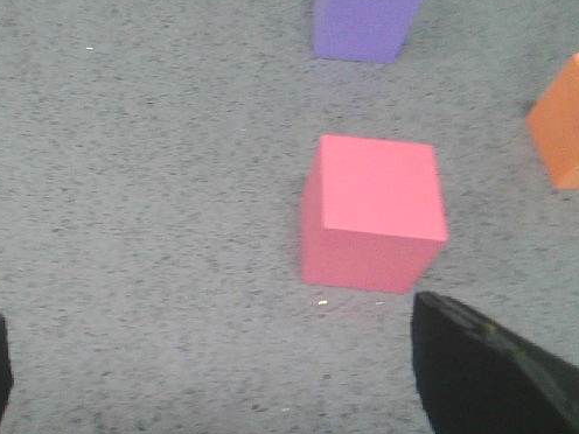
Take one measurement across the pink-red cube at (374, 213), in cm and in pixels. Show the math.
Actual size ≈ 8.3 cm
Edge pixels: (367, 289), (382, 140)
Apparent size = √((382 − 367)² + (289 − 140)²) = 150 px
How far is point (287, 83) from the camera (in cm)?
41.8
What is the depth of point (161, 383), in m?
0.288
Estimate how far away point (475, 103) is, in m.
0.418
